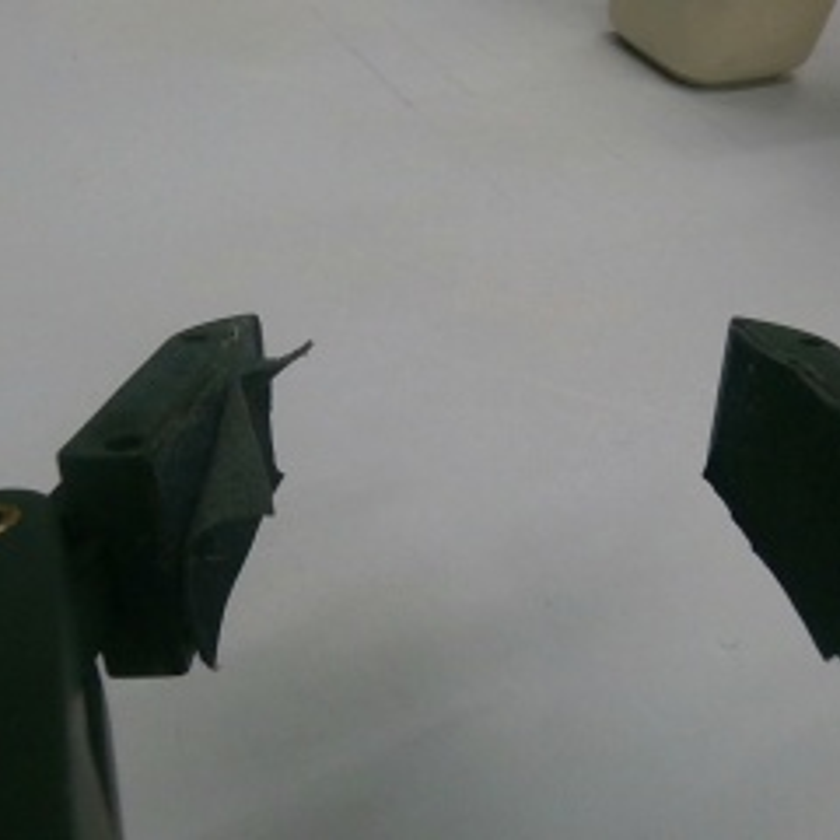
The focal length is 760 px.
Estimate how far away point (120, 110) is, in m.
0.265
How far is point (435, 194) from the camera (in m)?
0.252
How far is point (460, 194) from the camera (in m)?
0.254
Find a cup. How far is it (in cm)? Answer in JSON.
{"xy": [722, 36], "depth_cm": 31.6}
